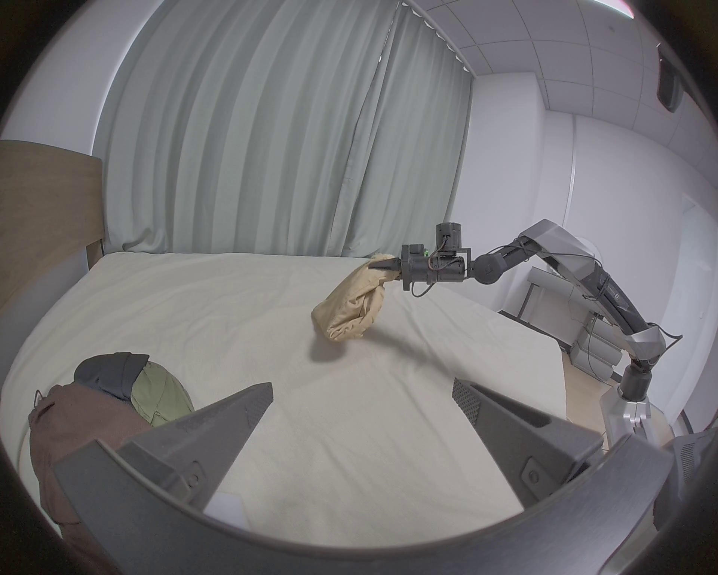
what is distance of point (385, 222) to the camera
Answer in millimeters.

1551 mm

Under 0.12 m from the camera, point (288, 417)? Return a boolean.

false

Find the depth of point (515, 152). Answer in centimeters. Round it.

138 cm

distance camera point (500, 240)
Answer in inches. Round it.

66 in

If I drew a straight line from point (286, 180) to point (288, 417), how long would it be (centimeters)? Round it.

116 cm

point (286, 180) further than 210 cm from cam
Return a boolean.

false

